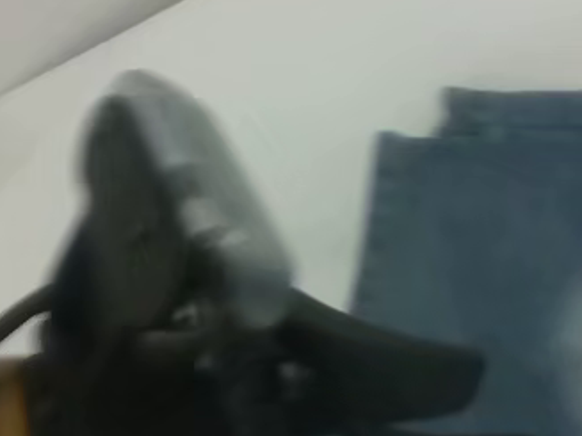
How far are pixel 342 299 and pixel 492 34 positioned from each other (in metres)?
0.14

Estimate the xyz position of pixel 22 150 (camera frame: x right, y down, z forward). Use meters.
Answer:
(-0.211, -0.053, 0.861)

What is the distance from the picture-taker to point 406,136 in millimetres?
498

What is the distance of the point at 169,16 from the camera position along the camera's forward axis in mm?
718

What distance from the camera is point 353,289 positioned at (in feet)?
1.63

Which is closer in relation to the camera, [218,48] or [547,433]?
[547,433]

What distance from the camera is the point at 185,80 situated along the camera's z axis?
2.218 ft

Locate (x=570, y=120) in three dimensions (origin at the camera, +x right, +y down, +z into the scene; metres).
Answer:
(0.107, -0.037, 0.420)

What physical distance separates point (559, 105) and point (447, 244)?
72 millimetres

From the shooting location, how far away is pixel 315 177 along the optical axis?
54.5cm

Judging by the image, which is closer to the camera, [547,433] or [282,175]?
[547,433]

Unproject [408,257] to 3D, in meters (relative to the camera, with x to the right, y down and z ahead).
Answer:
(0.051, 0.017, 0.472)

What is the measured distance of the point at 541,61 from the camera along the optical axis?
0.45 m

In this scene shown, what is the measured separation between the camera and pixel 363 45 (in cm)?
54.3

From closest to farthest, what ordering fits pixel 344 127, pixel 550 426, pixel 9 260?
1. pixel 550 426
2. pixel 344 127
3. pixel 9 260

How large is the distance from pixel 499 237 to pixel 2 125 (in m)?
0.58

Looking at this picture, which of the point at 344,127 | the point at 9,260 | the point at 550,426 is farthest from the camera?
the point at 9,260

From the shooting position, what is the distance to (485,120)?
45.9cm

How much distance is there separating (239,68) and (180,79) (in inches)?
2.55

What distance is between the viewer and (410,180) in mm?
486

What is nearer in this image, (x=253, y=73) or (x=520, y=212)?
(x=520, y=212)

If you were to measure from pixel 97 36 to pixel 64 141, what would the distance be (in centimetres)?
9.1

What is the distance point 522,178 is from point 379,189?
87 millimetres
